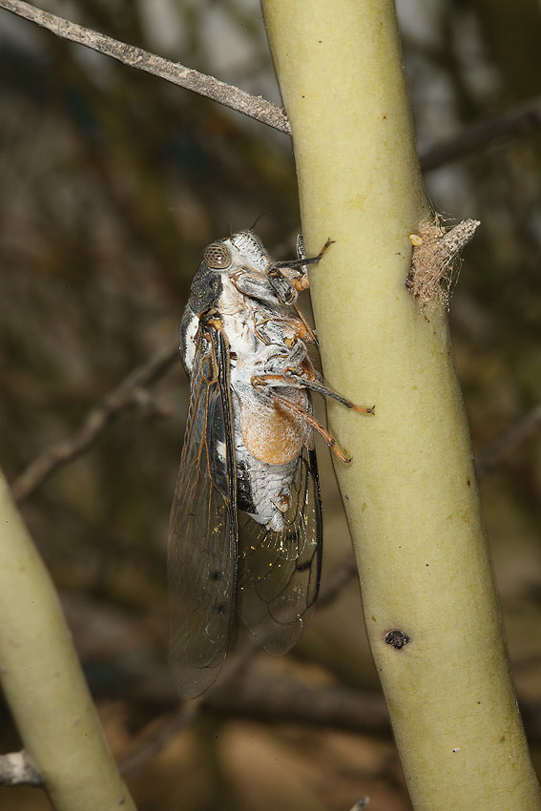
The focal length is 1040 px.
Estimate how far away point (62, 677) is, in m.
0.064
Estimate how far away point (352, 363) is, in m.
0.058
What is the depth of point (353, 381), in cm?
5.8
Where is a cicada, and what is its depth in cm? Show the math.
Pixel: (244, 460)
Endpoints: (198, 693), (256, 239)
Size in pixels = sqrt((256 - 198)^2 + (693 - 239)^2) = 458 px
Real size ≈ 3.7 cm
Depth = focal length * real size / size in pixels = 1040 * 3.7 / 458 = 8.4 cm
